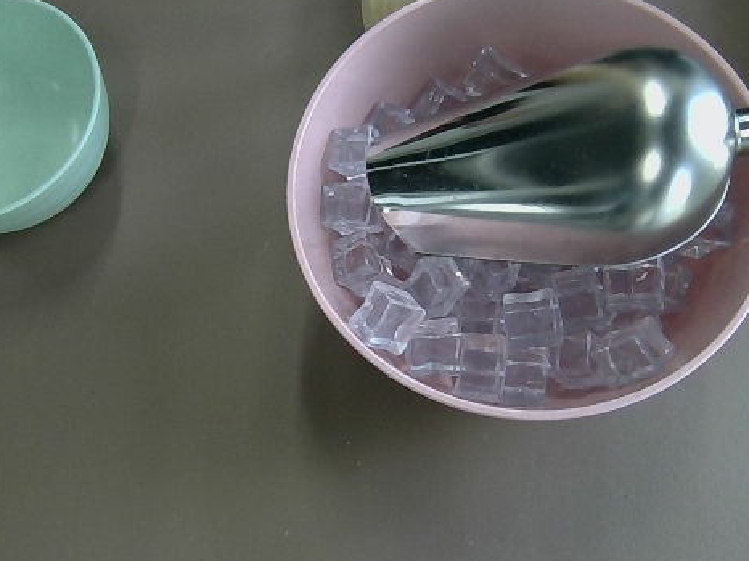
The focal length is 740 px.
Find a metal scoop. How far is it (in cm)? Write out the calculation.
Location: (598, 164)
Edges: (595, 61), (664, 251)
Apparent span = sqrt((664 - 595)**2 + (251 - 61)**2) = 202 px
Actual span ~ 8.1 cm
Depth = focal length * actual span / apparent span = 740 * 8.1 / 202 = 29.7 cm
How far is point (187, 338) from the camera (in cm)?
39.8
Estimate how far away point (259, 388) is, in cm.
38.8
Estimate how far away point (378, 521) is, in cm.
36.7
